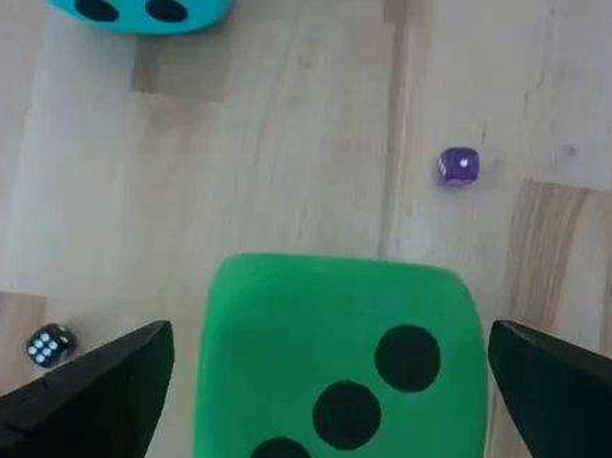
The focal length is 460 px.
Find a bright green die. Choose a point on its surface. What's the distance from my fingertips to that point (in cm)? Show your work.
Where the fingertips would meet: at (335, 337), depth ≈ 11.0 cm
Bright green die: at (340, 381), depth ≈ 11.4 cm
Forward = object depth − fingertip depth = 11.4 − 11.0 = 0.4 cm
Right of the fingertips ≈ 0.2 cm
Down from the fingertips ≈ 1.2 cm
Total distance = √(forward² + right² + down²) = √(0.4² + 0.2² + 1.2²) = 1.3 cm
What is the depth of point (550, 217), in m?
0.199
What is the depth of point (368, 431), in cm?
11.3
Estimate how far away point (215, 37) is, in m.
0.205
